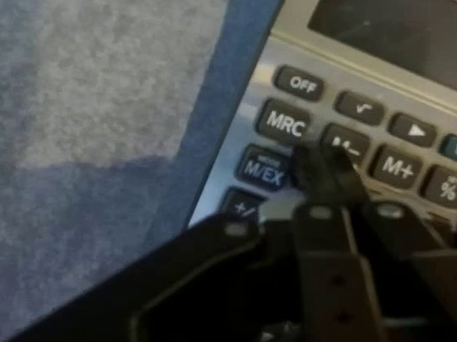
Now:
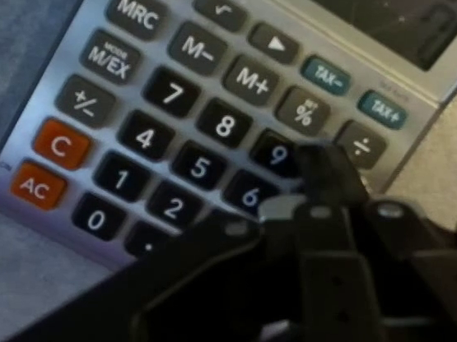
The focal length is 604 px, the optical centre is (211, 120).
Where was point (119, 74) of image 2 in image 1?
[274, 181]
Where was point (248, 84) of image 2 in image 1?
[394, 171]
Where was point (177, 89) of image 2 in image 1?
hidden
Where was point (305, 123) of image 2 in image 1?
[451, 198]
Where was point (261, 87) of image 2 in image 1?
[406, 172]
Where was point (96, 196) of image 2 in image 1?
hidden
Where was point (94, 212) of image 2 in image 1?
hidden
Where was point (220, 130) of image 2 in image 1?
hidden
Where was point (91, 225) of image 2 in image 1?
hidden
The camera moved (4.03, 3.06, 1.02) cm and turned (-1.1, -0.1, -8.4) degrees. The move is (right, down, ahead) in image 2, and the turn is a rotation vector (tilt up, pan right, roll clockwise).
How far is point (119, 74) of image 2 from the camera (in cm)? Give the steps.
Match in image 1: (274, 181)
Lens distortion: small
Corrected for the turn = (274, 181) rotated by (1.1, 0.1, 8.4) degrees = (266, 178)
Disparity in x = 266 - 119 = 147 px
Pixels from centre = 266 - 211 = 55 px
Depth = (focal length * move right - pixels from centre * move ahead) / disparity = (604 * 4.03 - 55 * 1.02) / 147 = (2434.12 - 56.1) / 147 = 2378.02 / 147 = 16.2 cm
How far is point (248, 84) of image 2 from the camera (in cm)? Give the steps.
Match in image 1: (394, 171)
Lens distortion: small
Corrected for the turn = (394, 171) rotated by (1.1, 0.1, 8.4) degrees = (386, 186)
Disparity in x = 386 - 248 = 138 px
Pixels from centre = 386 - 211 = 175 px
Depth = (focal length * move right - pixels from centre * move ahead) / disparity = (604 * 4.03 - 175 * 1.02) / 138 = (2434.12 - 178.5) / 138 = 2255.62 / 138 = 16.3 cm
